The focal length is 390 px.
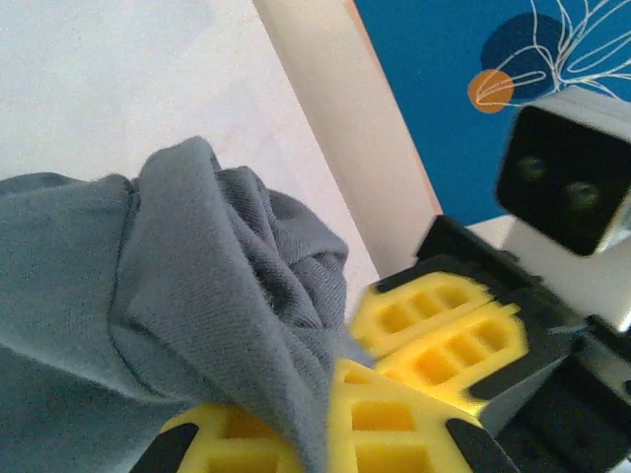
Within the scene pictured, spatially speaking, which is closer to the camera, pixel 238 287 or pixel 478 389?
pixel 238 287

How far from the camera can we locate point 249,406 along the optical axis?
0.06 meters

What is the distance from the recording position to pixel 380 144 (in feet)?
2.17

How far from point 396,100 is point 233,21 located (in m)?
0.27

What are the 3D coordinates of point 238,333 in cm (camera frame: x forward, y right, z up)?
(6.5, -1.3, -1.6)

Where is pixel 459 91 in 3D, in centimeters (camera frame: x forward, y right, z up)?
(57.9, 21.6, 21.7)

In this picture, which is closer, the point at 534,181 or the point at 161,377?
the point at 161,377

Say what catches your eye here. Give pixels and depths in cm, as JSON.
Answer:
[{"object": "cloth", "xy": [168, 287], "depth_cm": 7.4}]

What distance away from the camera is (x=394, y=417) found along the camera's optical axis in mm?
72

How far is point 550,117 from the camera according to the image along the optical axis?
11.9cm

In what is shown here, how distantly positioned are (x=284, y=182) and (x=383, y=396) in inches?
18.92

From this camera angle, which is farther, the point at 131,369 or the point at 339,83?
the point at 339,83

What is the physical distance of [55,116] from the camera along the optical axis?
31.5cm

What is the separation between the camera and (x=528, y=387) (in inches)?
4.52

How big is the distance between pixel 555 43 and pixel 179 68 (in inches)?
18.97

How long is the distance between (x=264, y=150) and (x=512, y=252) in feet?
1.35

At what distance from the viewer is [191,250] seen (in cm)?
7.6

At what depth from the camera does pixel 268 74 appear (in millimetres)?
583
